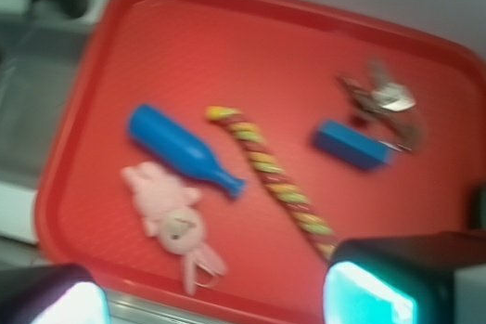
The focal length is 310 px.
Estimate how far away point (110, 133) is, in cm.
27.2
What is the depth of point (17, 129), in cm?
27.6
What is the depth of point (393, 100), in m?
0.284
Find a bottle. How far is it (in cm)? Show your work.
Location: (180, 148)
Edges: (131, 114), (241, 192)
Apparent size = sqrt((241 - 131)^2 + (192 - 114)^2) = 135 px
Actual size: about 10.9 cm
Depth = focal length * actual size / apparent size = 310 * 10.9 / 135 = 25.0 cm
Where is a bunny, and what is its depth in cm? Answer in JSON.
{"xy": [174, 220], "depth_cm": 22.5}
